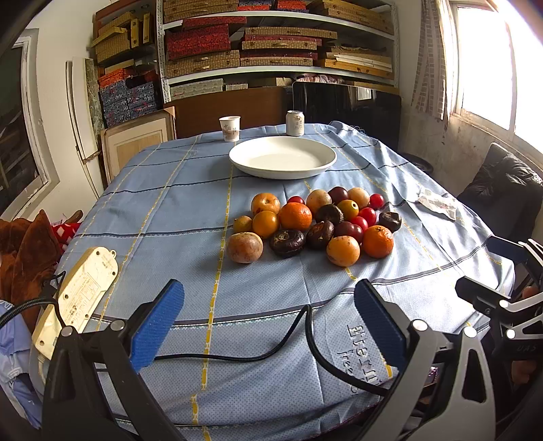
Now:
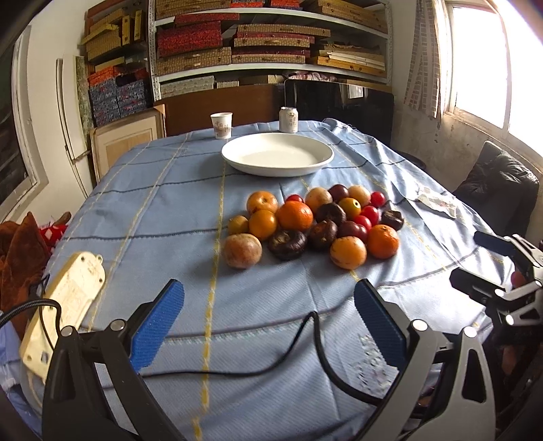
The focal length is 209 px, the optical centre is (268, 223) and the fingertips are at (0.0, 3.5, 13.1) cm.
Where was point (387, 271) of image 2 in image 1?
[380, 270]
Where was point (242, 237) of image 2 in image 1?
[245, 235]
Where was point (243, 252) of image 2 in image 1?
[245, 248]
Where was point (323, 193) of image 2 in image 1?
[323, 195]
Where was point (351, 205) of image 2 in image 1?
[349, 206]
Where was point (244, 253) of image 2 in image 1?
[246, 250]
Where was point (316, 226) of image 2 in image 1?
[315, 226]
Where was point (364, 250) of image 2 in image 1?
[358, 249]
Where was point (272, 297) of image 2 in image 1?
[270, 290]
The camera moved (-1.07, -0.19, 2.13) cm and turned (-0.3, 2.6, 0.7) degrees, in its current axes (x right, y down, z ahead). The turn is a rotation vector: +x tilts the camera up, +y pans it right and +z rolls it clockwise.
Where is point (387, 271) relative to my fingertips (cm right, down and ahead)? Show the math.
Match in image 1: (380, 270)
Lens distortion: too large to triangulate
Depth: about 21.2 cm
Right of the camera: about 13.9 cm
Down from the camera: about 5.7 cm
From the fingertips = (right, down, depth) - fingertips = (13.9, 5.7, 21.2) - (0.0, 3.5, 13.1) = (13.9, 2.2, 8.1) cm
Between the fingers? no
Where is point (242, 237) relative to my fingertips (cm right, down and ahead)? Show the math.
Match in image 1: (245, 235)
Lens distortion: small
Without the rotation = (245, 235) rotated by (0.3, -2.6, -0.7) degrees = (235, 234)
Shift in x = 235 - 242 = -7 px, too small to triangulate
Depth: about 22.3 cm
Right of the camera = (x - centre x) * depth / focal length = (242 - 268) * 22.3 / 209 = -2.8 cm
Down from the camera = (y - centre y) * depth / focal length = (237 - 223) * 22.3 / 209 = 1.5 cm
From the fingertips = (right, down, depth) - fingertips = (-2.8, 1.5, 22.3) - (0.0, 3.5, 13.1) = (-2.8, -2.0, 9.2) cm
Between the fingers? no
